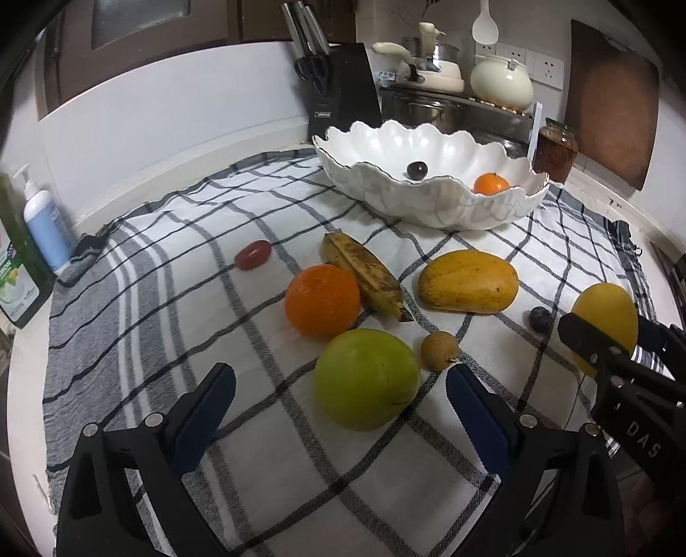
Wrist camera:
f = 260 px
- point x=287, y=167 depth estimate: 0.388 m
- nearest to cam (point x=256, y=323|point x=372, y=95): point x=256, y=323
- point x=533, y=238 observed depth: 0.243 m
